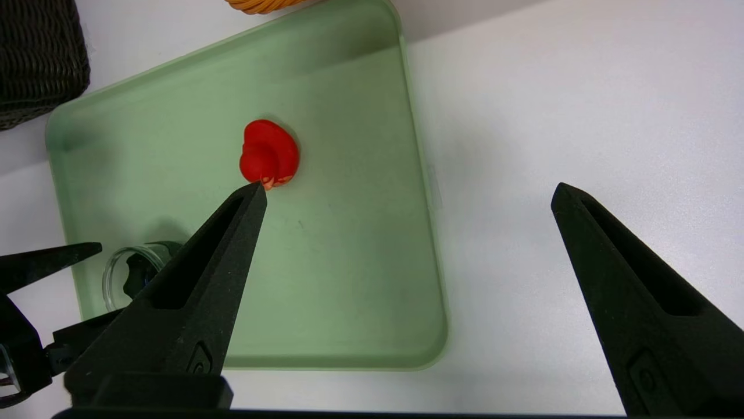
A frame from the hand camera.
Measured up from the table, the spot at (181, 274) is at 20 centimeters.
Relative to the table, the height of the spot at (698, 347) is 19 centimeters.
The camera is 26 centimeters above the table.
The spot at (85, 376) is 22 centimeters above the table.
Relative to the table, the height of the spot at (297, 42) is 0 centimeters.
